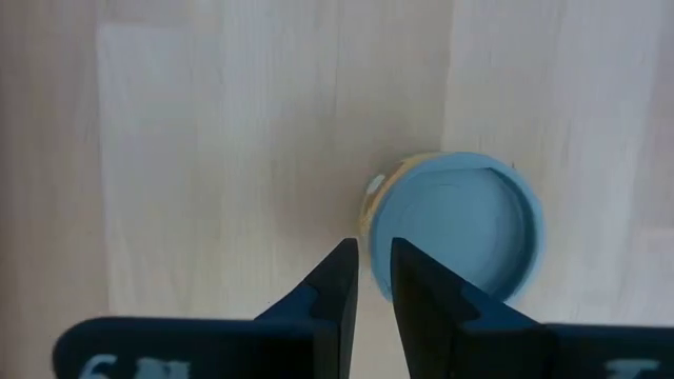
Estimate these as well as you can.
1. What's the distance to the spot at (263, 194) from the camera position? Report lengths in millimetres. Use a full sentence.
The depth of the spot at (263, 194) is 146 millimetres.
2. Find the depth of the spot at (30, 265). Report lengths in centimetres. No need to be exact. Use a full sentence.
The z-distance from the camera to the spot at (30, 265) is 14 centimetres.
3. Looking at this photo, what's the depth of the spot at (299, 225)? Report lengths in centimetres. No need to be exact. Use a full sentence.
The z-distance from the camera to the spot at (299, 225) is 15 centimetres.
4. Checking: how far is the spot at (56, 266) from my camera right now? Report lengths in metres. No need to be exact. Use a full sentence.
The z-distance from the camera to the spot at (56, 266) is 0.14 metres.
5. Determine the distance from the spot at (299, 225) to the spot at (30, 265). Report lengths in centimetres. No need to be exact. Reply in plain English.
Straight-line distance, the spot at (299, 225) to the spot at (30, 265): 11 centimetres.
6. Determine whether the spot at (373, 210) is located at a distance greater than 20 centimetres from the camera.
no
